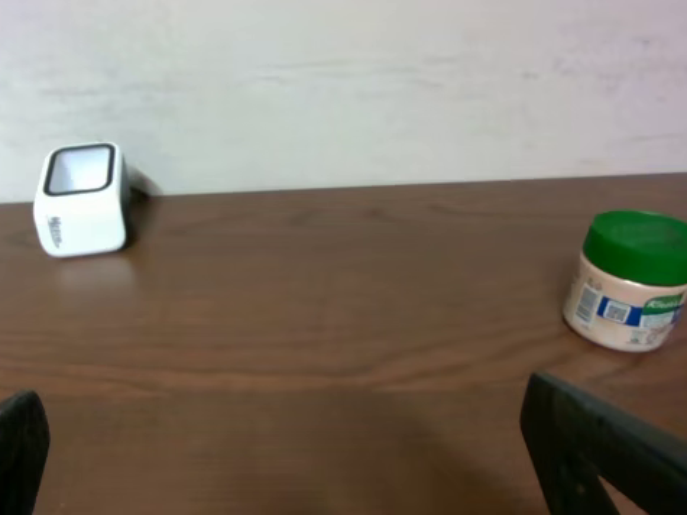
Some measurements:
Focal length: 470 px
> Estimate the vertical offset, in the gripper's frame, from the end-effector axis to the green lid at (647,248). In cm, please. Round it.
Down: 5 centimeters.
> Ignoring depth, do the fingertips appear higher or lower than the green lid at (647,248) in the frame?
Lower.
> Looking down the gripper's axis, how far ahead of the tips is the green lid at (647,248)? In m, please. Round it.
About 0.21 meters.
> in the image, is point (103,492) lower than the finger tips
Yes.
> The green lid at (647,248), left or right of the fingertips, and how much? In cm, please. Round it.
Right: 24 centimeters.
